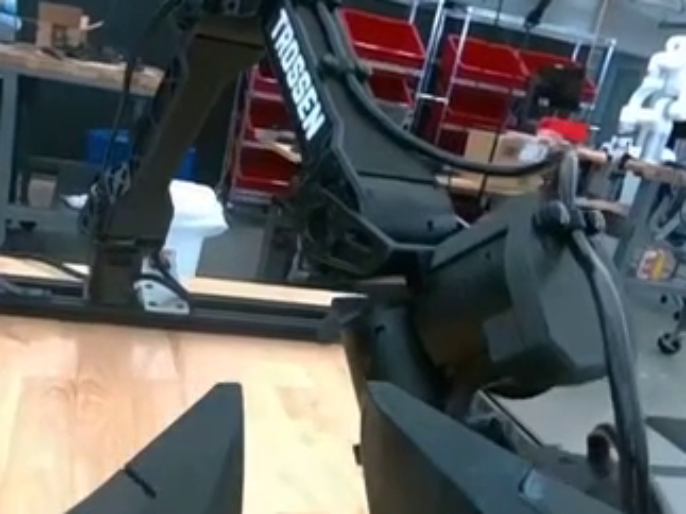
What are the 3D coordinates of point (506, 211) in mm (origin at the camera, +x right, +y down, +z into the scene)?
(67, -19, 305)

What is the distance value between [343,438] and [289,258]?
2379mm

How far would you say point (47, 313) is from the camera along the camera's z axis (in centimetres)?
66.8

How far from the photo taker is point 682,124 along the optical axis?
363.8cm

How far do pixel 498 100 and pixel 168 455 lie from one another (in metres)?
4.25

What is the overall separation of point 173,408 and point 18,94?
2200 mm

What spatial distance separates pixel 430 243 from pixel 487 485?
284 millimetres

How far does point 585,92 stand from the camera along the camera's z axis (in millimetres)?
4329

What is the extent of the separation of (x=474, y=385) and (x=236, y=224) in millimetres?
3382

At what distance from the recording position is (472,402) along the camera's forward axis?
0.33m

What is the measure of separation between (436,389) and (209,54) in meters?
0.32

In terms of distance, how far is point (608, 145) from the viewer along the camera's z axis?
3.69m

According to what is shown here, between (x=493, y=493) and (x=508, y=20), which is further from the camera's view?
(x=508, y=20)

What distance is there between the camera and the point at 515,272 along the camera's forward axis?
0.28m

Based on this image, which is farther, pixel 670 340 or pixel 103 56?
pixel 670 340

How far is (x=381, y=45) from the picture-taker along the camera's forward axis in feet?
12.82

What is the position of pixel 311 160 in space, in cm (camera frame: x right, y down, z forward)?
(-1.8, -5.1, 37.3)

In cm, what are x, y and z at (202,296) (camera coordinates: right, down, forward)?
(-16.4, 4.6, 78.6)

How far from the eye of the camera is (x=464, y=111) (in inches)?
162.21

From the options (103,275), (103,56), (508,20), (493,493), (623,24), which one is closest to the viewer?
(493,493)

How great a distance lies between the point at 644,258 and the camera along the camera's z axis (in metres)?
3.90

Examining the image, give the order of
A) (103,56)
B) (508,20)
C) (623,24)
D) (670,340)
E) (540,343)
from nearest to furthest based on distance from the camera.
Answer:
(540,343), (103,56), (670,340), (508,20), (623,24)
